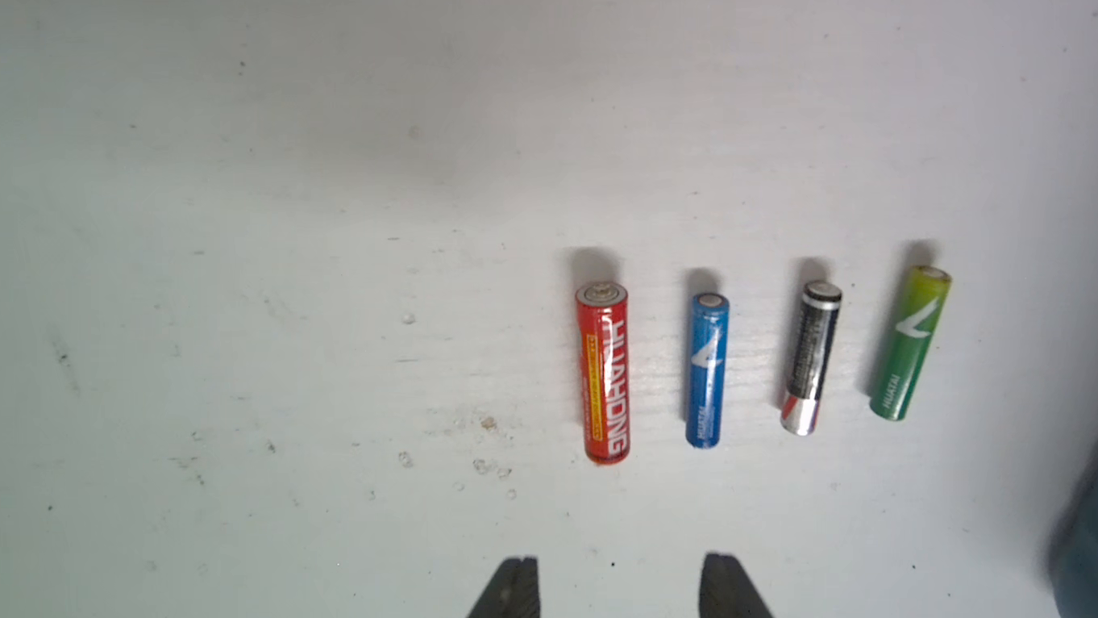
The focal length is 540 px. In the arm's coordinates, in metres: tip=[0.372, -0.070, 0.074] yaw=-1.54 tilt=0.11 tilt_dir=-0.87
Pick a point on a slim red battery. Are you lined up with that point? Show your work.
Slim red battery: at (603, 297)
Where the gripper would land: (610, 399)
Error right in the picture ≈ -0.001 m
Error up in the picture ≈ 0.026 m
Picture right, in the arm's axes = (cos(yaw), sin(yaw)) = (cos(-1.54), sin(-1.54)) = (0.031, -1.000)
Picture up, in the arm's axes = (-sin(yaw), cos(yaw)) = (1.000, 0.031)
Move = error right · picture right + error up · picture up = -0.001 · (0.031, -1.000) + 0.026 · (1.000, 0.031) = (0.026, 0.002) m
Goal = tip + move = (0.372, -0.070) + (0.026, 0.002) = (0.398, -0.068) m
Length of the move = √(0.026² + 0.002²) = 0.026 m
Lined up (within 0.02 m)? 0.026 ≥ 0.02, so no
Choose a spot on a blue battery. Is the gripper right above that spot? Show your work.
Blue battery: at (710, 307)
Where the gripper would land: (610, 399)
Error right in the picture ≈ 0.027 m
Error up in the picture ≈ 0.021 m
Picture right, in the arm's axes = (cos(yaw), sin(yaw)) = (cos(-1.54), sin(-1.54)) = (0.031, -1.000)
Picture up, in the arm's axes = (-sin(yaw), cos(yaw)) = (1.000, 0.031)
Move = error right · picture right + error up · picture up = 0.027 · (0.031, -1.000) + 0.021 · (1.000, 0.031) = (0.022, -0.026) m
Goal = tip + move = (0.372, -0.070) + (0.022, -0.026) = (0.394, -0.096) m
Length of the move = √(0.022² + (-0.026)²) = 0.034 m
Lined up (within 0.02 m)? 0.034 ≥ 0.02, so no
